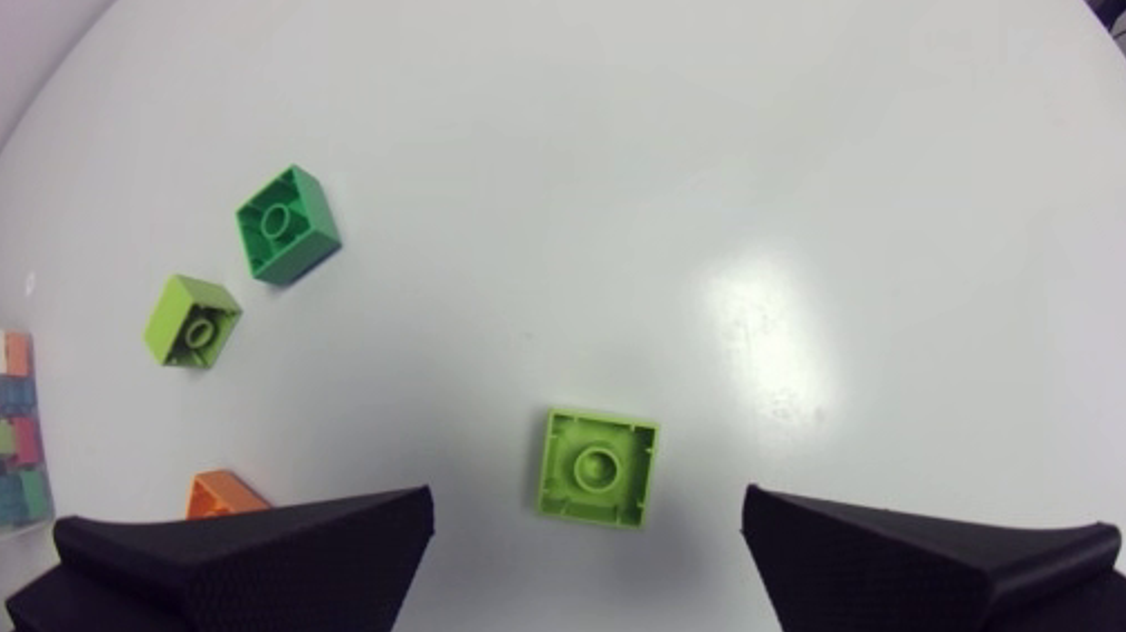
Suppose the green brick located at column 597, row 465 stays put and the lime-green brick located at column 195, row 316 gets nudged toward it. Seen from the camera, does the lime-green brick located at column 195, row 316 slide right or left? Answer: Right.
Sorting by position in the frame with the lowest in the image listed first, which of the green brick located at column 597, row 465 or the lime-green brick located at column 195, row 316 comes first? Answer: The green brick.
After a left-right flip of the image, is the lime-green brick located at column 195, row 316 to the right or left of the green brick located at column 597, row 465? Answer: Right.
Which side of the photo, bottom or top, should a crop start from so that the green brick located at column 597, row 465 disappears before the lime-green brick located at column 195, row 316? Answer: Bottom.
